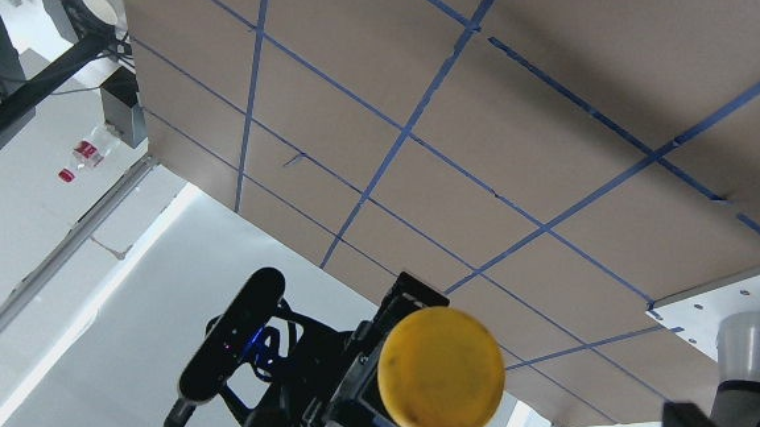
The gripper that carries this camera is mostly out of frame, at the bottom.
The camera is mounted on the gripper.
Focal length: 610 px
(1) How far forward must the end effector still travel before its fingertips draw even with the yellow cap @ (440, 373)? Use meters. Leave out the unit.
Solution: 0.009
